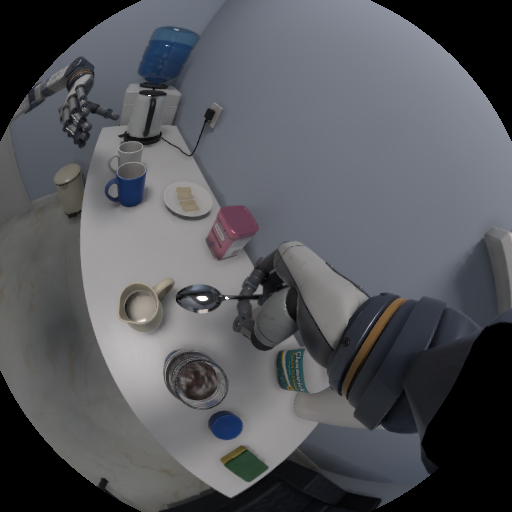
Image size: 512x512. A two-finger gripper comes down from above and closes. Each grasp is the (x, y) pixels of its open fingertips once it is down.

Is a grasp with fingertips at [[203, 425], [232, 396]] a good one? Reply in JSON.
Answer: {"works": false, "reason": "slips"}

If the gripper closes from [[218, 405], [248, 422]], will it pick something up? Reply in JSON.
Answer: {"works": false, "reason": "slips"}

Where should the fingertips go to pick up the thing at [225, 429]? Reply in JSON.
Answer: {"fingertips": [[208, 434], [239, 412]]}

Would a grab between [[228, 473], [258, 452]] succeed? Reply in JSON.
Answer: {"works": true}

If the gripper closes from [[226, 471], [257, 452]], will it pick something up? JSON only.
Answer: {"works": true}

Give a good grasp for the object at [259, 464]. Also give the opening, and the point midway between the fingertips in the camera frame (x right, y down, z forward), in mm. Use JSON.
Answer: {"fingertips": [[228, 472], [257, 452]], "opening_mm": 85, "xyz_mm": [-27, 443, 159]}

